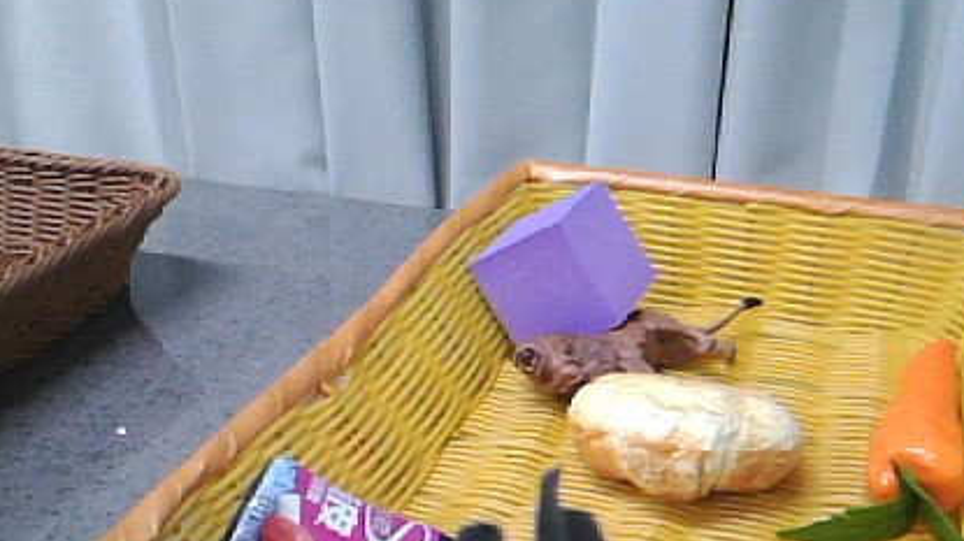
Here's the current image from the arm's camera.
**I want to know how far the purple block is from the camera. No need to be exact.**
54 centimetres

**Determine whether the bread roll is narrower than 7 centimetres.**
Yes

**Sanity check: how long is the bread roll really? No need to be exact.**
9 centimetres

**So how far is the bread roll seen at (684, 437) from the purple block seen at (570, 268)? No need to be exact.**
12 centimetres

